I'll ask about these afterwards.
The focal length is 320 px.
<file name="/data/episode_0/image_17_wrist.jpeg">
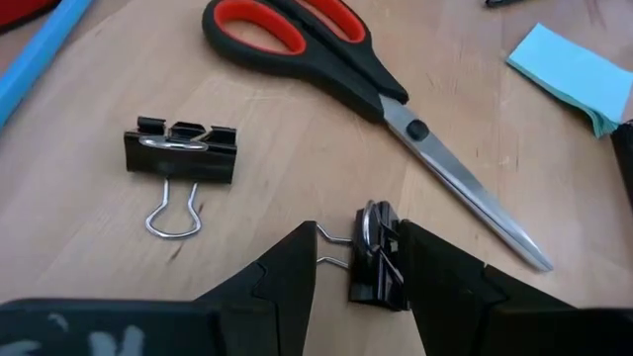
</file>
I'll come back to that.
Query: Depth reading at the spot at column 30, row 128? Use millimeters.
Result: Close to 101 mm.
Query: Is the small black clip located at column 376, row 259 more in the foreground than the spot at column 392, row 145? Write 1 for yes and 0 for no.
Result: 1
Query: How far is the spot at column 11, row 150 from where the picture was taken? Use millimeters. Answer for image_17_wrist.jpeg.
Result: Depth: 96 mm.
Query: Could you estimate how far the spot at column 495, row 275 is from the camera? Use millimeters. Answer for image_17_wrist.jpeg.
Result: Depth: 67 mm.
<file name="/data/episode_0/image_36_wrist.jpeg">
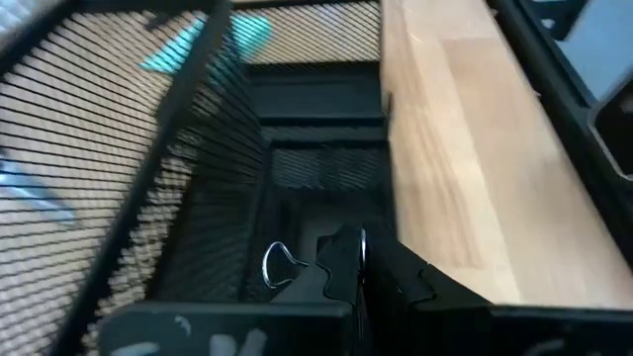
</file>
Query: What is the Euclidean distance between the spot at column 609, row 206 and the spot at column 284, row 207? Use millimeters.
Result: It comes to 157 mm.
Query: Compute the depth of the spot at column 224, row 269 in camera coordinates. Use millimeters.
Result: That's 146 mm.
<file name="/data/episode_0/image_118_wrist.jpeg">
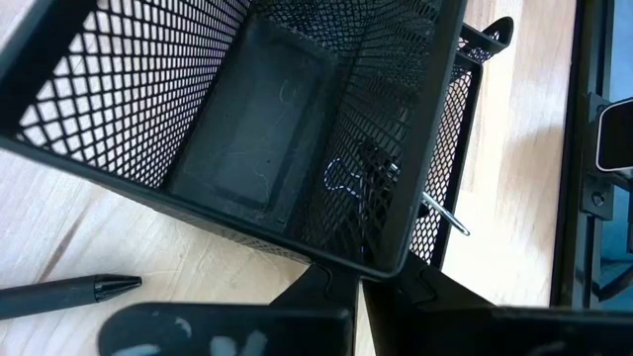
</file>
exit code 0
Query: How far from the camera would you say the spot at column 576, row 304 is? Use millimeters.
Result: I'd estimate 177 mm.
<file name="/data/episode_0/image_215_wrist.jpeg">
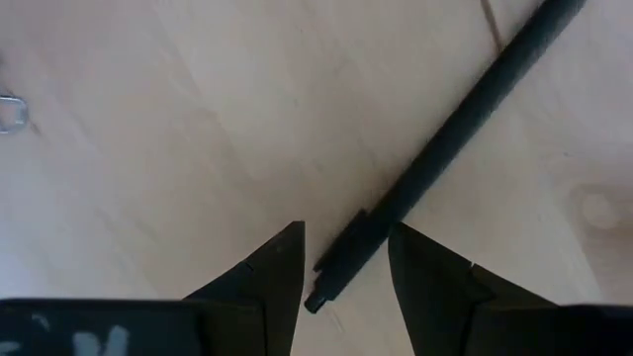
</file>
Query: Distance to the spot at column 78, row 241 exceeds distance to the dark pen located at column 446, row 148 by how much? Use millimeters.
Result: Looks like 21 mm.
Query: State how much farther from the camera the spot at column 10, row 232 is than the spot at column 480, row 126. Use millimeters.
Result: Something like 25 mm.
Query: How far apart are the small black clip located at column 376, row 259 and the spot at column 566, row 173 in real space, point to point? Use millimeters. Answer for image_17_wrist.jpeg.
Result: They're about 143 mm apart.
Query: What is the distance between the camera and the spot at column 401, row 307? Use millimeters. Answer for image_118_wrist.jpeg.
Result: Somewhere near 61 mm.
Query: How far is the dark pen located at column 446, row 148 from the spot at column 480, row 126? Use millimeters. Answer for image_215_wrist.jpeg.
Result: Best guess: 13 mm.
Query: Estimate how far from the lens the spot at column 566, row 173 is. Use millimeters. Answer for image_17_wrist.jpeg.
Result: Maybe 179 mm.
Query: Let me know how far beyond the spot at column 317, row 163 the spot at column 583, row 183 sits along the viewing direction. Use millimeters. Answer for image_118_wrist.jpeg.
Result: About 42 mm.
